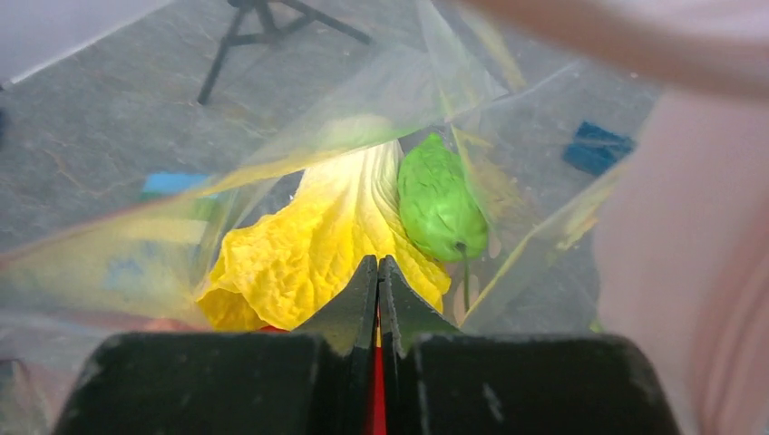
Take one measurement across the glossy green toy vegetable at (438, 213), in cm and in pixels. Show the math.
Real span ≈ 3.9 cm
Endpoints: (403, 228), (474, 198)
Span in the image = √((474 − 403)² + (228 − 198)²) = 77 px
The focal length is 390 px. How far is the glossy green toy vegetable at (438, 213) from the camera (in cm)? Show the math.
Depth = focal length × real span / span in the image = 390 × 3.9 / 77 = 19.8 cm
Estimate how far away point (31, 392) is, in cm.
27.2
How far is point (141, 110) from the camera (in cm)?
39.4
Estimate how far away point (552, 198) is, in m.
0.318
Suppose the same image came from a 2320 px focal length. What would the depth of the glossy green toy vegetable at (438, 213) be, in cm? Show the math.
Depth = focal length × real span / span in the image = 2320 × 3.9 / 77 = 117.5 cm
